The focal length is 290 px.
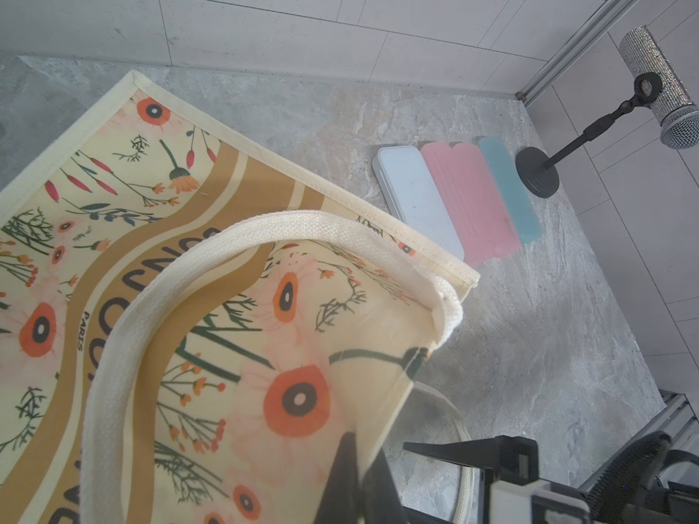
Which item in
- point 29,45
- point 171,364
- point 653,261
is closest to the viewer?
point 171,364

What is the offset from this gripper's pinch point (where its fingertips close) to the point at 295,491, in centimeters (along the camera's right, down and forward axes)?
(-2.5, 3.1, 2.1)

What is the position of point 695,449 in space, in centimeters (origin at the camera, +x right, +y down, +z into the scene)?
(69.1, 34.7, 53.7)

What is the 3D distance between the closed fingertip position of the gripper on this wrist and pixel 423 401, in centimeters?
32.6

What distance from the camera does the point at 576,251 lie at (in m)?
0.608

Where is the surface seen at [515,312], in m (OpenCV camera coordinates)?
(0.288, 0.083, 0.490)

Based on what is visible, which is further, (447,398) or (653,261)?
(653,261)

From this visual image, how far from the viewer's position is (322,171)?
0.442 metres

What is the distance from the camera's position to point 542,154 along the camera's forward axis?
0.657m

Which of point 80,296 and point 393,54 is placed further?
point 393,54

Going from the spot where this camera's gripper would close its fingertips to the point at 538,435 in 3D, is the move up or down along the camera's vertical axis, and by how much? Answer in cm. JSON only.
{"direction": "down", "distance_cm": 19.5}

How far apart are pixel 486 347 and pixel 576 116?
1.911 feet

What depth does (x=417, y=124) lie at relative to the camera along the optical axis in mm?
556

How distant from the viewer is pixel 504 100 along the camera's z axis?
2.272 ft

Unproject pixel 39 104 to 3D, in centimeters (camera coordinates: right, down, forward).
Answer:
(-33.9, -16.2, 34.2)

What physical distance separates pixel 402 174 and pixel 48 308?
42.4 cm

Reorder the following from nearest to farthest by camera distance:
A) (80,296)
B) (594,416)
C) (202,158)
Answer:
1. (80,296)
2. (202,158)
3. (594,416)

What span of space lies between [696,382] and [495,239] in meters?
0.524

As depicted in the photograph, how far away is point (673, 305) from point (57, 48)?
108.4 centimetres

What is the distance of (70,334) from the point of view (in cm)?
21.1

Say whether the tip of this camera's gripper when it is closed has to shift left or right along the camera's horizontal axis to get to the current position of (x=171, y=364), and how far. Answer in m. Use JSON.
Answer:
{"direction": "left", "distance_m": 0.098}

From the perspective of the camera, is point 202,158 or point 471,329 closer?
point 202,158

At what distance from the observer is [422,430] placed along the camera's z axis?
14.42 inches

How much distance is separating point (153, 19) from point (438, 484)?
0.643 meters

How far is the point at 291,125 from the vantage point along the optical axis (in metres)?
0.451

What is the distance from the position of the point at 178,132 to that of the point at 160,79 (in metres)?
0.180

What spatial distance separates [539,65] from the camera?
26.44 inches
